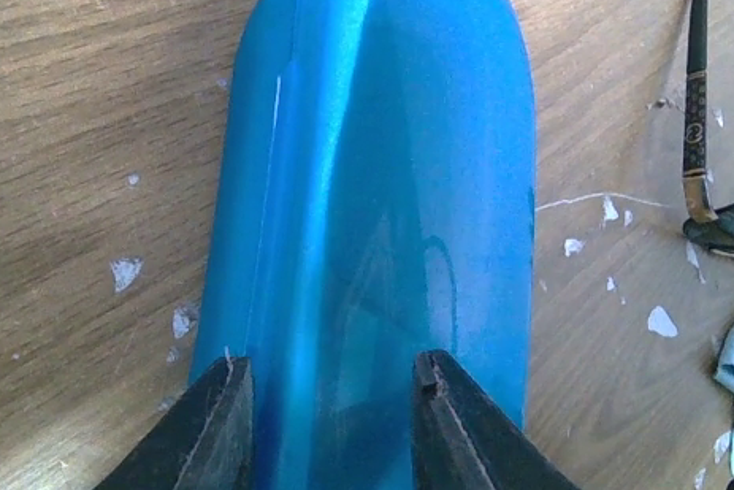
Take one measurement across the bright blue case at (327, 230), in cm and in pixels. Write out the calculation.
True size ≈ 6.4 cm
Edges: (213, 225), (533, 239)
Apparent size = sqrt((533 - 213)^2 + (239 - 225)^2) = 320 px
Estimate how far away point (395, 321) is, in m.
0.102
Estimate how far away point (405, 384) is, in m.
0.103
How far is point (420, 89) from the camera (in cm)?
10.7
